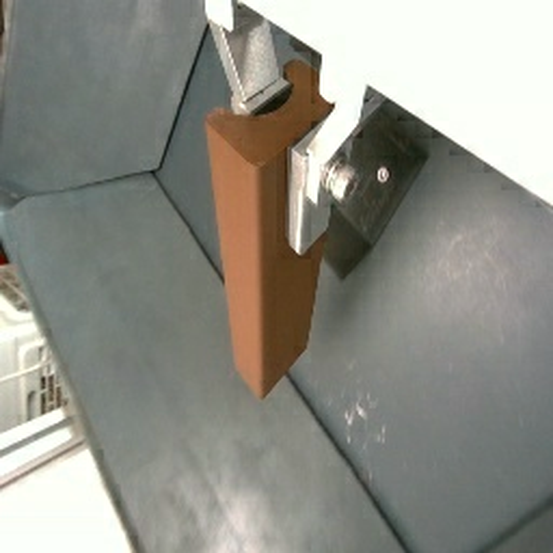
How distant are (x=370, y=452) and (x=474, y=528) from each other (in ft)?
0.319

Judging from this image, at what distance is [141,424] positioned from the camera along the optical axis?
378 mm

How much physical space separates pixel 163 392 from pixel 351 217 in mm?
256

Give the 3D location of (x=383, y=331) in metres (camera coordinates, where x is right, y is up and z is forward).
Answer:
(0.110, -0.040, 0.327)

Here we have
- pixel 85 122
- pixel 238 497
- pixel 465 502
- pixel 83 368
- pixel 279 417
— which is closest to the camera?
pixel 465 502

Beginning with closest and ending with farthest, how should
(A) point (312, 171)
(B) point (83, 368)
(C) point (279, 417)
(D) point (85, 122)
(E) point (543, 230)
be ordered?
1. (A) point (312, 171)
2. (E) point (543, 230)
3. (C) point (279, 417)
4. (B) point (83, 368)
5. (D) point (85, 122)

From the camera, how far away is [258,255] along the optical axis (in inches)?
5.59

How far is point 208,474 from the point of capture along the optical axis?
356mm

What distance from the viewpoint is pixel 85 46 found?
41.8 cm

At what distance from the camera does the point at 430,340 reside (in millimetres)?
303

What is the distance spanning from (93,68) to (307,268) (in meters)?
0.401

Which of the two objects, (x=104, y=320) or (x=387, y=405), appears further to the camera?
(x=104, y=320)

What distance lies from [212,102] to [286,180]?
13.27 inches

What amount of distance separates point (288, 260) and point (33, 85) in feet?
1.499

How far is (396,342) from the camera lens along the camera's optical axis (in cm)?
32.1

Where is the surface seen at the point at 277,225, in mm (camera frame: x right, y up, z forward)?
(3, 16, 139)

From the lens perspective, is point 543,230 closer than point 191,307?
Yes

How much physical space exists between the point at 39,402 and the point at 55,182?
1.863ft

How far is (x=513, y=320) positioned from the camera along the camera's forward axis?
26.7 centimetres

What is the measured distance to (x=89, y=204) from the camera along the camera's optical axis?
0.486m

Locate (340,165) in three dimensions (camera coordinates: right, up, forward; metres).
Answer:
(0.023, 0.027, 0.109)

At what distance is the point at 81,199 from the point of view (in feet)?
1.608

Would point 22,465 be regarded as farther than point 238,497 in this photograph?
Yes
